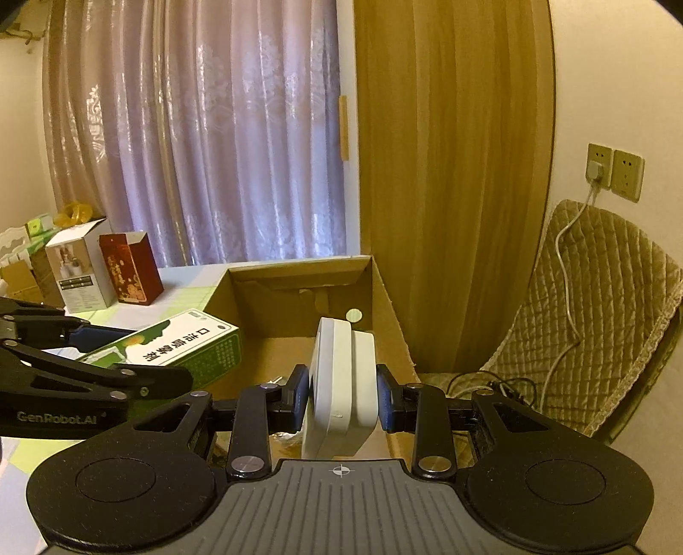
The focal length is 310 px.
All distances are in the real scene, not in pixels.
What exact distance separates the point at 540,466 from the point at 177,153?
1.687 metres

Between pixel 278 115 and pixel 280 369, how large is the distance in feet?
4.219

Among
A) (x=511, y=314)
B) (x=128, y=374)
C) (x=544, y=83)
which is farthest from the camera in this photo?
(x=511, y=314)

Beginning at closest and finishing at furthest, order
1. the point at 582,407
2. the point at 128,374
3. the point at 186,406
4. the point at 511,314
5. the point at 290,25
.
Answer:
the point at 186,406, the point at 128,374, the point at 582,407, the point at 511,314, the point at 290,25

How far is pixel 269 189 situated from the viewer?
58.39 inches

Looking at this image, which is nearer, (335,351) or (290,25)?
(335,351)

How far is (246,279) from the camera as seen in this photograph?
44.8cm

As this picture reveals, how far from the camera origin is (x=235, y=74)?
3.893 ft

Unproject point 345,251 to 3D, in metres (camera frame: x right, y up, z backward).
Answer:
(0.023, 0.233, -1.657)

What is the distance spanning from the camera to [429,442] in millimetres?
66

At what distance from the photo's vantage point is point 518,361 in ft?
2.435

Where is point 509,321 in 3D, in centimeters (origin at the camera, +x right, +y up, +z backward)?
(52.3, -7.8, -89.9)

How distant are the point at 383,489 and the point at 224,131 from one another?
1627 mm

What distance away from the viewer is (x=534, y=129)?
0.604 metres

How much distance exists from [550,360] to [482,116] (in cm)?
58.1

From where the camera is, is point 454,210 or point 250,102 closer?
point 454,210

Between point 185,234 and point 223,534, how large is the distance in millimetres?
1728

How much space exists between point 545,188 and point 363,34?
1.913ft

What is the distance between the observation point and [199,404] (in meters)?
0.080

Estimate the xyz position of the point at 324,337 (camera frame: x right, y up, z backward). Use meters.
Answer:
(-0.007, -0.018, -0.138)

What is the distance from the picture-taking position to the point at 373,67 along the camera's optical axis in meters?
0.544

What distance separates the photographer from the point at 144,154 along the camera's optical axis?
4.164 ft

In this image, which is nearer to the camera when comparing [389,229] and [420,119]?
[420,119]
